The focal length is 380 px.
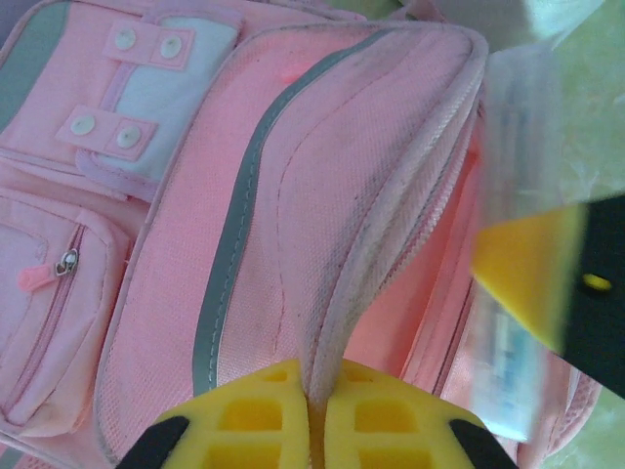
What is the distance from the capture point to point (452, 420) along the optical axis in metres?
0.06

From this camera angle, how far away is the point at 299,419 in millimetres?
64

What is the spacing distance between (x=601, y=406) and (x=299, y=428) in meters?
0.32

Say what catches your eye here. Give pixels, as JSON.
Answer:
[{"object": "student bag", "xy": [244, 244]}]

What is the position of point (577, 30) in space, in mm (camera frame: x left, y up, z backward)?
(-233, 179, -335)

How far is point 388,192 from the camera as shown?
0.09 meters

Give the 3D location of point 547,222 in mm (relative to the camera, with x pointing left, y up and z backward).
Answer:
(-57, 3, -92)

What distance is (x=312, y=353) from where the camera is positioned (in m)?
0.08

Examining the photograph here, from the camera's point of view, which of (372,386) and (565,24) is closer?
(372,386)

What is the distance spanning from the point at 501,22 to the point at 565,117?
10.1 cm

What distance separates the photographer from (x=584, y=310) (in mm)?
86

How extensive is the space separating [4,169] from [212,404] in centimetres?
25.6

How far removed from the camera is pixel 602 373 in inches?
3.30

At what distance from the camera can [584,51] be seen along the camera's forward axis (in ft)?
1.09

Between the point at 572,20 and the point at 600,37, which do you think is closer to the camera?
the point at 572,20

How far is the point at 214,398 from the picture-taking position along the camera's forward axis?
70mm

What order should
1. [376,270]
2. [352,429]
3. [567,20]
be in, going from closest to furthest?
[352,429], [376,270], [567,20]

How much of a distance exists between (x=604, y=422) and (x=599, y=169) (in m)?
0.20
